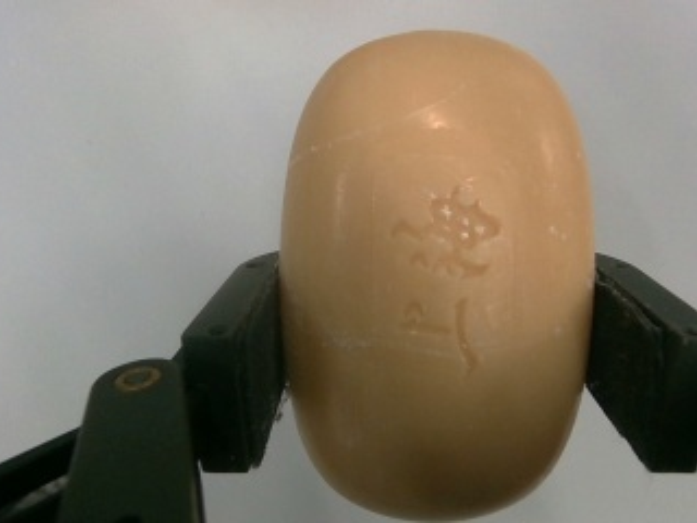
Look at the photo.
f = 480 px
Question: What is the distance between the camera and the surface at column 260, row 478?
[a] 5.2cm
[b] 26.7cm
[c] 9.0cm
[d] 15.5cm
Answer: d

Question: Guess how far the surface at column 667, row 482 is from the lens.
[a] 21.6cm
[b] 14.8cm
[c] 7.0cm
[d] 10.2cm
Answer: b

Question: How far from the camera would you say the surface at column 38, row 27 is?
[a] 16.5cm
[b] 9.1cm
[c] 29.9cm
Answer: a

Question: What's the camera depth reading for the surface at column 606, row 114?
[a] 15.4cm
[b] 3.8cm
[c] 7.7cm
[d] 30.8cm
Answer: a

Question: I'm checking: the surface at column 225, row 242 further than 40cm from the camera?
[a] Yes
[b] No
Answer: b

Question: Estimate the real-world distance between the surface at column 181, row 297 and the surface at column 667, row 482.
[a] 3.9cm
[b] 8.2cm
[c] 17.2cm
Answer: c

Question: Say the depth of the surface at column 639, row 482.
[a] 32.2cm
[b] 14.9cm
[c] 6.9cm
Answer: b

